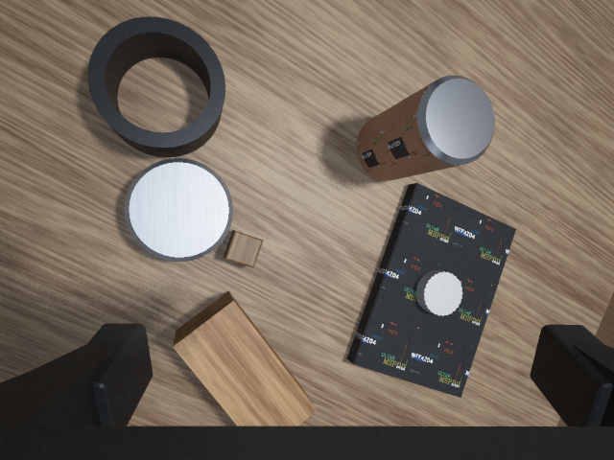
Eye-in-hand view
Determine whether the can at column 178, row 210 or the cap at column 439, row 292 is closer to the camera.
can

Between the spot at column 591, row 282 and the spot at column 365, row 142, which is nearer the lens?
spot at column 365, row 142

Depth of the spot at column 435, row 278 from the viewer (inches)? No need to be exact. Number only.
15

Work out how far the block at column 243, row 248 is from the camera's viewpoint. (in inches) No need to be exact. Number only.
14

Checking: how far is the book at column 396, row 308 from my camera right now (inches)? No need to be exact. Number only.
16

distance from camera to the spot at column 35, row 215 (inches)? No need to be exact. Number only.
13

